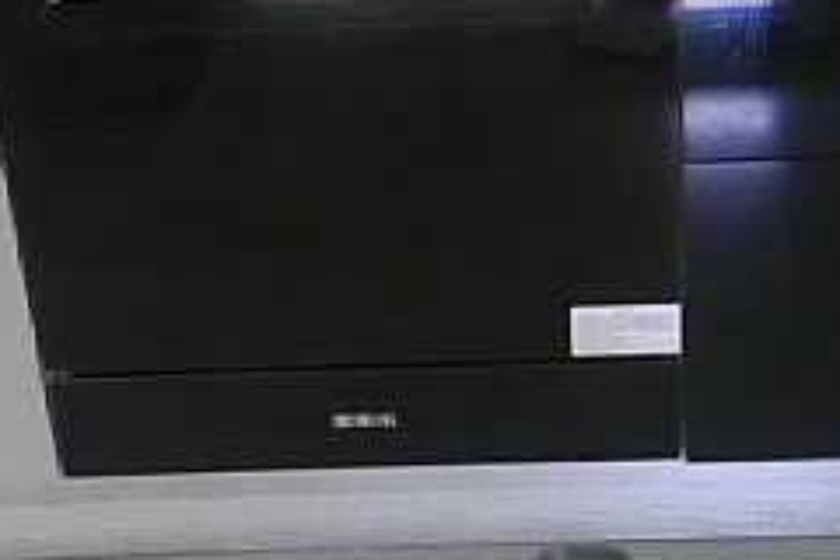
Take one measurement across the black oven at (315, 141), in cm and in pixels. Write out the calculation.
Actual size ≈ 56.7 cm
Edges: (5, 153), (677, 129)
Apparent size = √((677 - 5)² + (153 - 129)²) = 672 px
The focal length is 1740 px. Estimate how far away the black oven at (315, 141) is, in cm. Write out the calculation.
Distance = focal length × actual size / apparent size = 1740 × 56.7 / 672 = 146.8 cm
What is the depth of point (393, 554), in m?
1.670
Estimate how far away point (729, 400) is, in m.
1.583
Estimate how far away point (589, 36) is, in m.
1.428
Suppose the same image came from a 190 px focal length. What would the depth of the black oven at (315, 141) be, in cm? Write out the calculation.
Distance = focal length × actual size / apparent size = 190 × 56.7 / 672 = 16.0 cm
